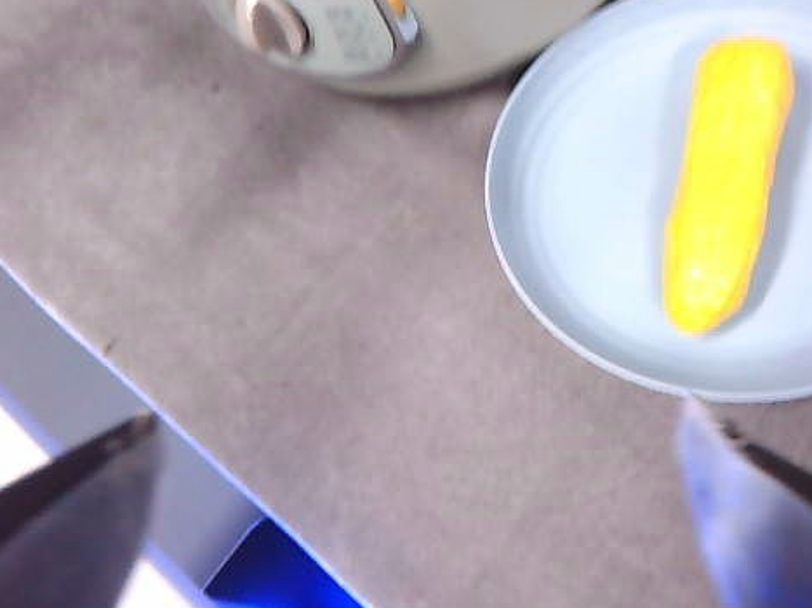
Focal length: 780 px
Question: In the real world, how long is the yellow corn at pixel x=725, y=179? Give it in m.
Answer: 0.127 m.

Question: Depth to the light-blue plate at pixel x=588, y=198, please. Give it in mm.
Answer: 360 mm.

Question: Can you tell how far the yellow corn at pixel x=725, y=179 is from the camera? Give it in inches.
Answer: 12.4 in.

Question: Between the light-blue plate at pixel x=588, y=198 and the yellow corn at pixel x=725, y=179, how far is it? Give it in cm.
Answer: 6.4 cm.

